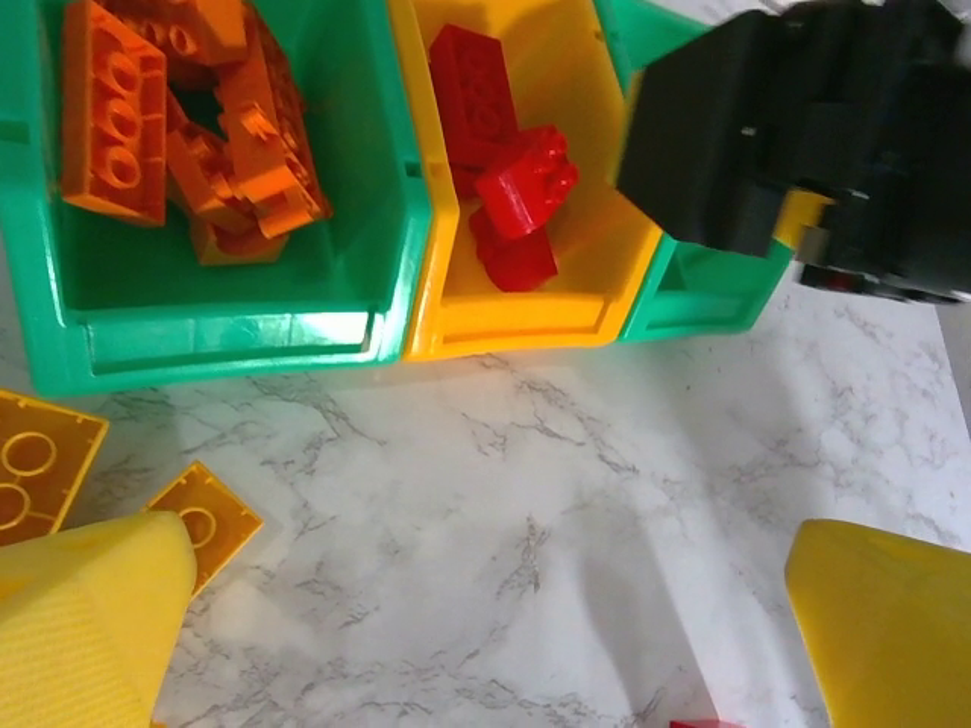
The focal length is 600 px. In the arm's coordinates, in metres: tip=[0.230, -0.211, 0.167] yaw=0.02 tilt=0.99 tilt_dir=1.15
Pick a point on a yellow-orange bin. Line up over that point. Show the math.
Yellow-orange bin: pixel (557, 59)
Where the gripper would land: (262, 560)
Gap right in the picture: about 0.102 m
Gap up in the picture: about 0.247 m
Picture right, in the arm's axes = (cos(yaw), sin(yaw)) = (cos(0.02), sin(0.02)) = (1.000, 0.020)
Picture up, in the arm's axes = (-sin(yaw), cos(yaw)) = (-0.020, 1.000)
Move = gap right * picture right + gap up * picture up = 0.102 * (1.000, 0.020) + 0.247 * (-0.020, 1.000) = (0.097, 0.249) m
Goal = tip + move = (0.230, -0.211) + (0.097, 0.249) = (0.327, 0.038) m
Distance to move = sqrt(0.097^2 + 0.249^2) = 0.267 m
Lined up before the move (within 0.02 m)? 0.267 >= 0.02, so no
